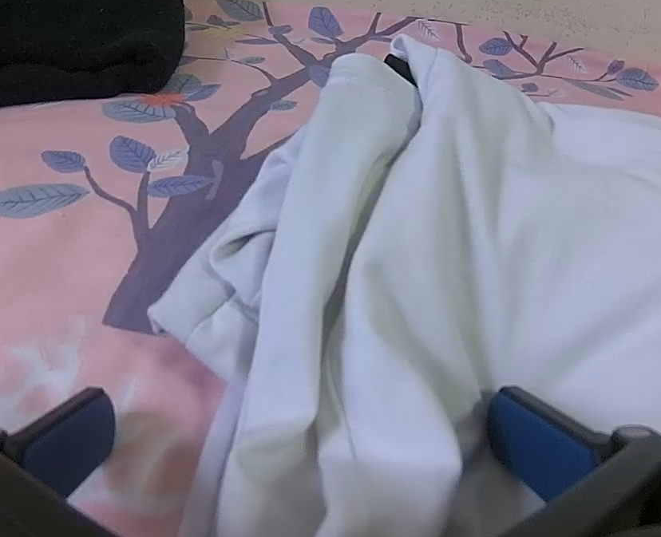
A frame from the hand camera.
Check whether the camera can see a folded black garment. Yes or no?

Yes

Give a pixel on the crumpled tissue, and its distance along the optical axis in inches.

The camera can't see the crumpled tissue from here.

